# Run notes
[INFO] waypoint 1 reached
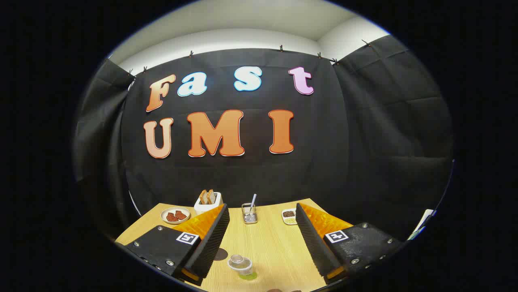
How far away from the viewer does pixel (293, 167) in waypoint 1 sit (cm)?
I'd estimate 77.1 cm.
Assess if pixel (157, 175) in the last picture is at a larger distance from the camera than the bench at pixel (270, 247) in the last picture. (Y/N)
Y
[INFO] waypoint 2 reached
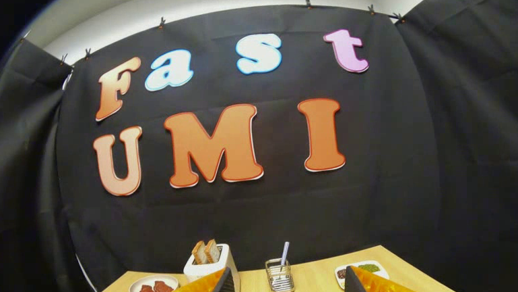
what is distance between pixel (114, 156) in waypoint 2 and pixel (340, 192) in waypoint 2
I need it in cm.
92.0 cm
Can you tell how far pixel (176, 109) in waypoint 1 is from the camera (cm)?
Its depth is about 68.1 cm.
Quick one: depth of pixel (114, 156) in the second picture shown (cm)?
It's 79.5 cm away.
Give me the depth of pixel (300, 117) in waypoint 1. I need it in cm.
Looks like 76.1 cm.
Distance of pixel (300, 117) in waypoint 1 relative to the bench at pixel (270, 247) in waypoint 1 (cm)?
I get 77.8 cm.
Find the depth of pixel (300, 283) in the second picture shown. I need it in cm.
Maybe 51.8 cm.
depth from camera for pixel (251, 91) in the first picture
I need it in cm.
The camera is 71.9 cm from pixel (251, 91) in the first picture.
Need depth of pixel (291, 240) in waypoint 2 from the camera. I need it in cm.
Its depth is about 69.2 cm.
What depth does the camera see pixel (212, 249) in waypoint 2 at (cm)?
55.3 cm or so.
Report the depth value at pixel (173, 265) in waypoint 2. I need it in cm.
70.3 cm.
